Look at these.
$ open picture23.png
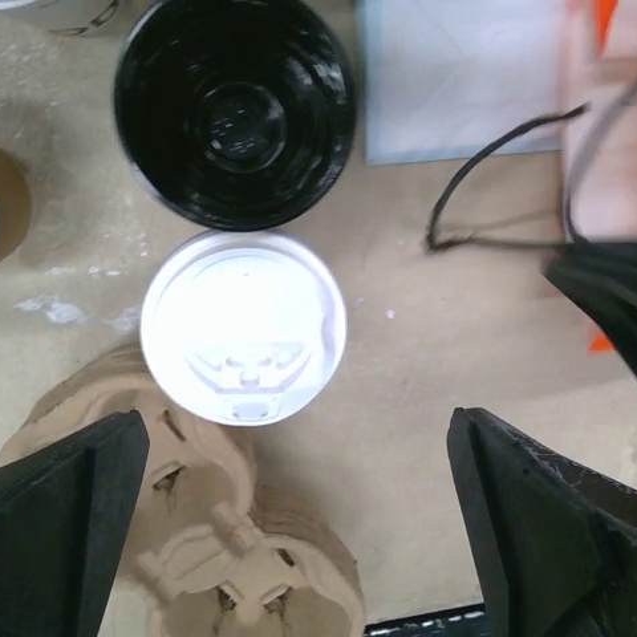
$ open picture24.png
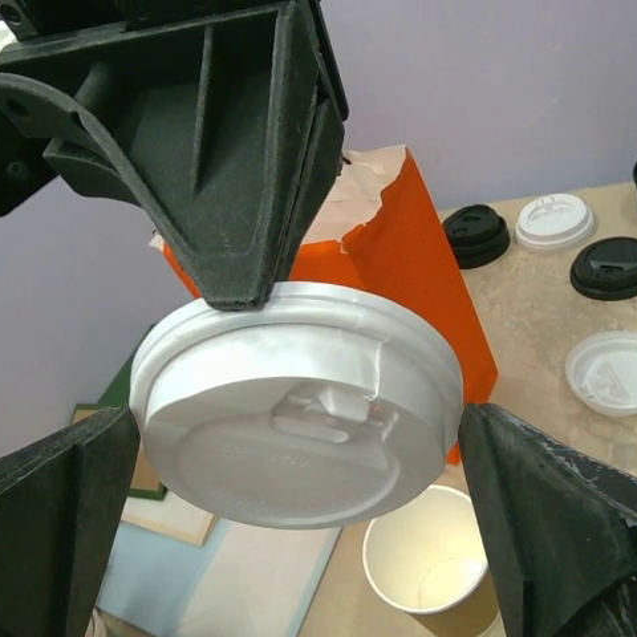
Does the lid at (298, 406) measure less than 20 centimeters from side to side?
Yes
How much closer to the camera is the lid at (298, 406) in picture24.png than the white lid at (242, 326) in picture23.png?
11.1 centimeters
